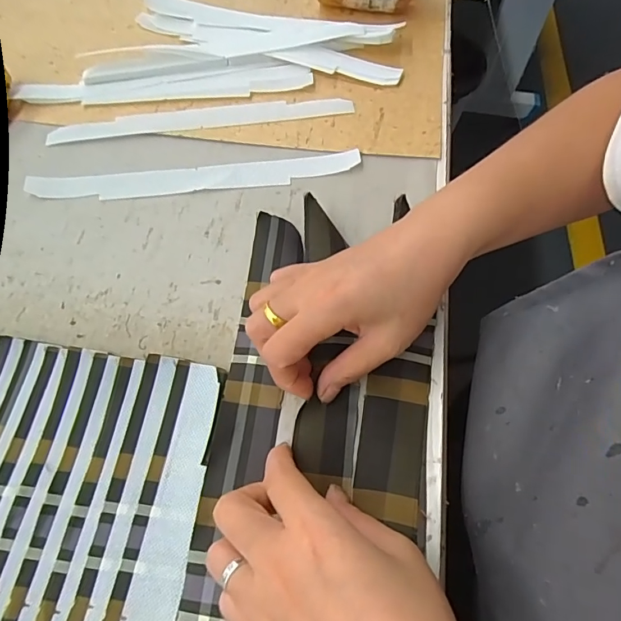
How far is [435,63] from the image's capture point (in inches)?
16.34

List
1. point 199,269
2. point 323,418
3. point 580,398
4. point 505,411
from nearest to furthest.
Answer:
1. point 580,398
2. point 505,411
3. point 323,418
4. point 199,269

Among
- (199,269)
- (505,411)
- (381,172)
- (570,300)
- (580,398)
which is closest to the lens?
(580,398)

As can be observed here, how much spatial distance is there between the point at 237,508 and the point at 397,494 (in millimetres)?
84

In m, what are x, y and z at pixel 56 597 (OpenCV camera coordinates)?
(-0.126, 0.143, 0.223)

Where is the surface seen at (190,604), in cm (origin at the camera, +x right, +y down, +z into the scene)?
(-5.9, 14.5, 22.0)

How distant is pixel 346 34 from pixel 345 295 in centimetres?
31.0

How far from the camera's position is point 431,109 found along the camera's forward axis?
38.2 centimetres

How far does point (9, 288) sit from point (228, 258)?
15.0 cm

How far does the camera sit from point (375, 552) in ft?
0.591

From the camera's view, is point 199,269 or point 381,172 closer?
point 199,269

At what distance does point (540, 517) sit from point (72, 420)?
0.250 m

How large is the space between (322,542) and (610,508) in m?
0.105

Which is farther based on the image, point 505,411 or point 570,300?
point 505,411

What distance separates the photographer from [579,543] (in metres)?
0.163

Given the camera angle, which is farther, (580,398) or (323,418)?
(323,418)

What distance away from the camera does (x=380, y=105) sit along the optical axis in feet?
1.276

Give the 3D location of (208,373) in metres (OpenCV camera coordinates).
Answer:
(-0.062, 0.038, 0.273)

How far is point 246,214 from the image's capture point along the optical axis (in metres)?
0.340

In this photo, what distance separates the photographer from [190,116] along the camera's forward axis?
390 millimetres

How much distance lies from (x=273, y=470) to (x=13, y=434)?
6.38 inches

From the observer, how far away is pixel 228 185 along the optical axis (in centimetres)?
35.1

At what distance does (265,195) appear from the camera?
34.8 cm
